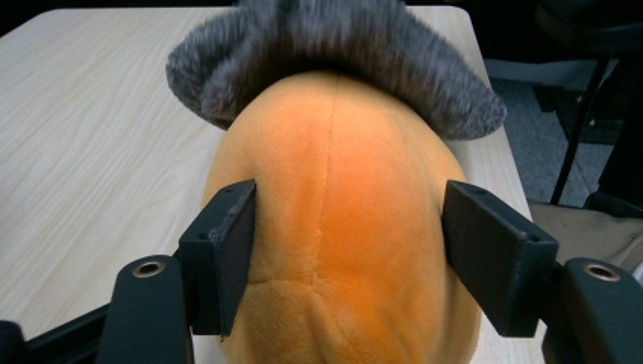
Query: The surface at (x=434, y=231) and the surface at (x=372, y=337): distance (cm)?
Result: 3.3 cm
Query: Looking at this photo, is the surface at (x=372, y=337) farther from the camera than the surface at (x=82, y=260)? Answer yes or no.
Result: No
Query: In the actual world, the surface at (x=73, y=97) is how far from the surface at (x=191, y=69) (cm)?
Result: 26.7 cm
Query: Find the distance between the surface at (x=455, y=29) and the camera. Answer in cm.
Result: 36.8 cm
Query: am i right that the surface at (x=191, y=69) is further from camera than the surface at (x=73, y=97)
Answer yes or no.
Result: No
